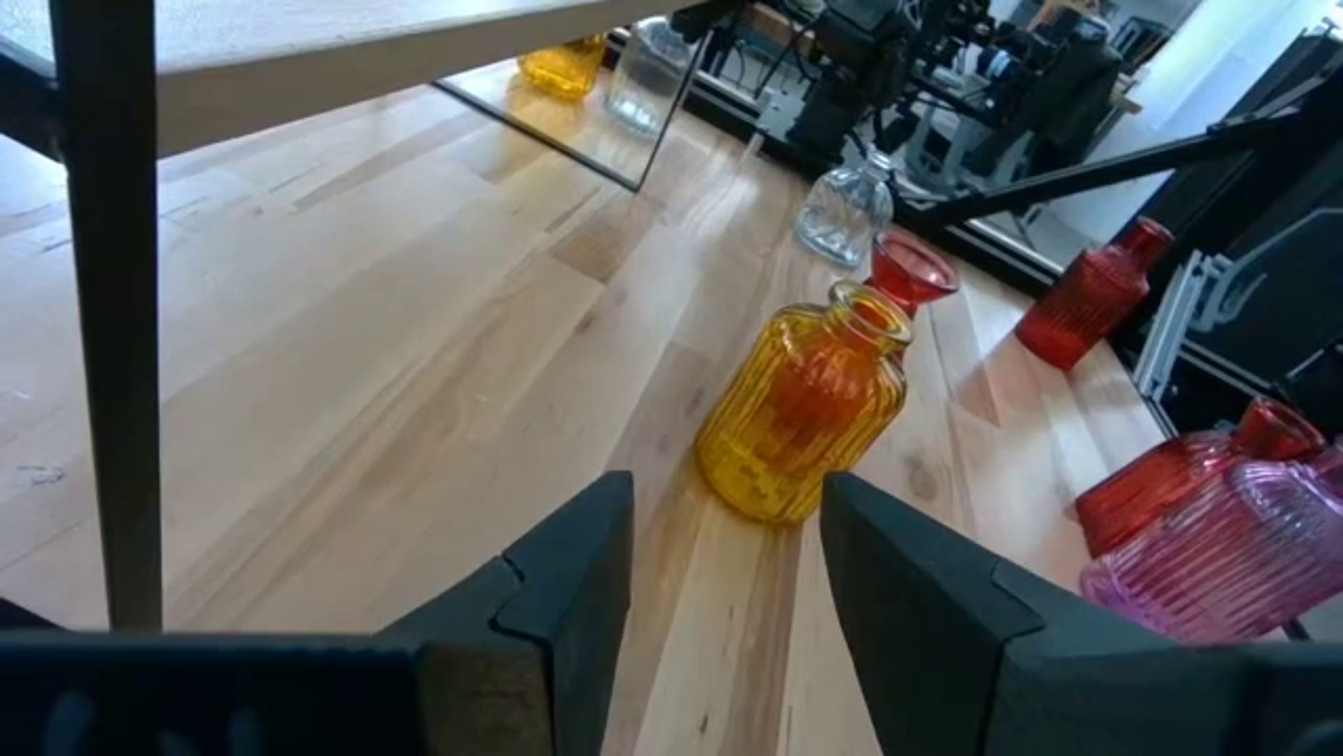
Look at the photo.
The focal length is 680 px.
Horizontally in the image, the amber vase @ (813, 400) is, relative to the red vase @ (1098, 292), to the left.
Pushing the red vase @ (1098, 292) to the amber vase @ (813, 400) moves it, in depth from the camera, closer
